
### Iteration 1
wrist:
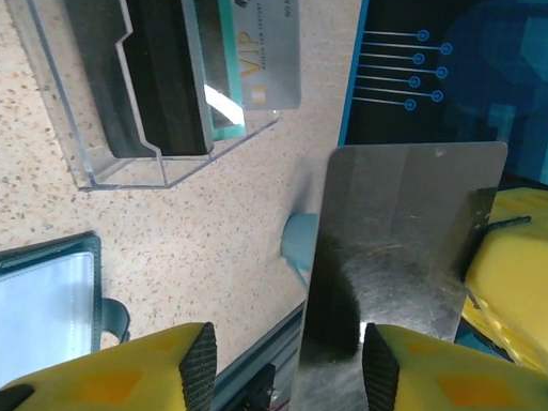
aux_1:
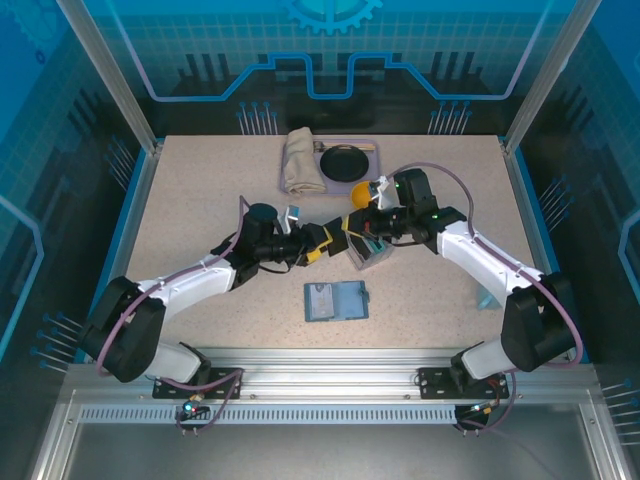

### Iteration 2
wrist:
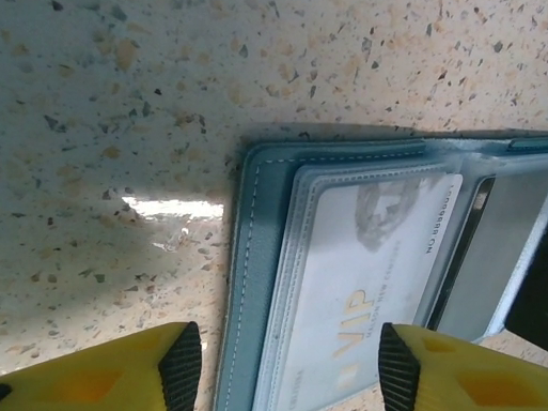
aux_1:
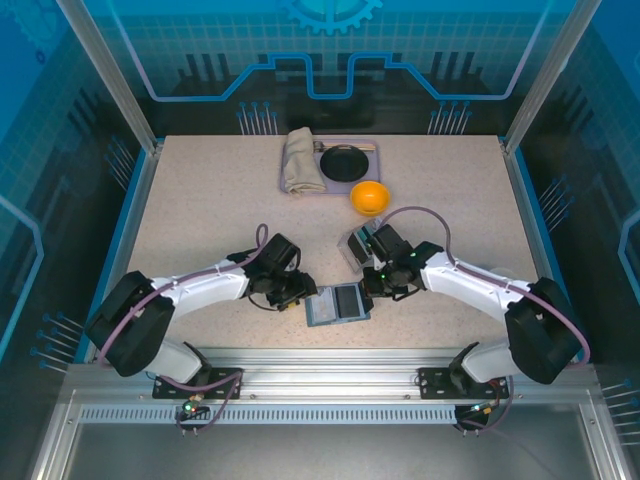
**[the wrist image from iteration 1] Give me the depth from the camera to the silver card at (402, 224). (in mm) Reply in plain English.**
It's roughly 94 mm from the lens.

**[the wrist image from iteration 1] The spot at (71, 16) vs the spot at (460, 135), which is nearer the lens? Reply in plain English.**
The spot at (71, 16), it seems.

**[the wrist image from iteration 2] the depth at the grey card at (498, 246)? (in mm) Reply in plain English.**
158 mm.

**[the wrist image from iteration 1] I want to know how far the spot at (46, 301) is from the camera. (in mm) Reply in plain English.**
Maybe 208 mm.

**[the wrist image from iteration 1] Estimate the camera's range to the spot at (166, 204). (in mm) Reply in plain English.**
Looks like 294 mm.

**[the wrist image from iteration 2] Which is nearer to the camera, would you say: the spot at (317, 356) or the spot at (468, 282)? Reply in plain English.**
The nearer one is the spot at (317, 356).

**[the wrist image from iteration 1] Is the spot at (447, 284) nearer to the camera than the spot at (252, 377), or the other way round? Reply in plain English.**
It's the spot at (447, 284).

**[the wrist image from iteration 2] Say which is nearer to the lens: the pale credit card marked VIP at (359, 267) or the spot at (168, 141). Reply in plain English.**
The spot at (168, 141), by the look of it.

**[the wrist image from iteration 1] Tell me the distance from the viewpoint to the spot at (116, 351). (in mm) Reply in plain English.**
Its depth is about 75 mm.

